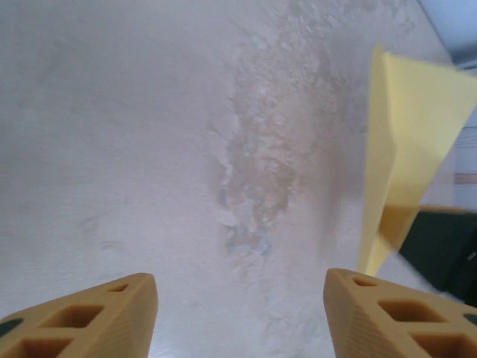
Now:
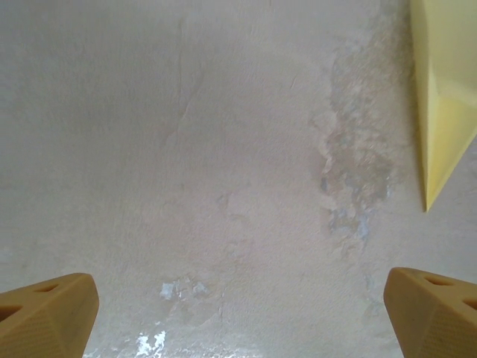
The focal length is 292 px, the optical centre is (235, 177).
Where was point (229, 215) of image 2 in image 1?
[99, 243]
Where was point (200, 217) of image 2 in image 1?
[53, 249]
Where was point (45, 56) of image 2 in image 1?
out of view
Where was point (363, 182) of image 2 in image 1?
[265, 193]
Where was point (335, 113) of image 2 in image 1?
[237, 117]
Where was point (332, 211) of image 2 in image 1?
[231, 227]
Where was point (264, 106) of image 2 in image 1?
[152, 102]
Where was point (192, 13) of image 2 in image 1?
out of view
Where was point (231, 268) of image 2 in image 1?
hidden
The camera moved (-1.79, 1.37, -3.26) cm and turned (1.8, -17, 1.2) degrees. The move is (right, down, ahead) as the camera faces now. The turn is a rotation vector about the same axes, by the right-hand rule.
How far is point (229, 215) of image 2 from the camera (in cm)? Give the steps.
Match in image 1: (99, 243)
Lens distortion: small
With the camera's turn undone = (99, 243) rotated by (-1.8, 17, -1.2) degrees = (195, 249)
Disparity in x = 195 - 229 = -34 px
Pixels from centre = 195 - 235 = -40 px
Depth = (focal length × move right - pixels from centre × move ahead) / disparity = (292 × (-1.79) - (-40) × (-3.26)) / (-34) = (-522.68 - 130.4) / (-34) = -653.08 / (-34) = 19.2 cm
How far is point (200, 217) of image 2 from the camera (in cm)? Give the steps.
Match in image 1: (53, 249)
Lens distortion: small
With the camera's turn undone = (53, 249) rotated by (-1.8, 17, -1.2) degrees = (158, 252)
Disparity in x = 158 - 200 = -42 px
Pixels from centre = 158 - 235 = -77 px
Depth = (focal length × move right - pixels from centre × move ahead) / disparity = (292 × (-1.79) - (-77) × (-3.26)) / (-42) = (-522.68 - 251.02) / (-42) = -773.7 / (-42) = 18.4 cm
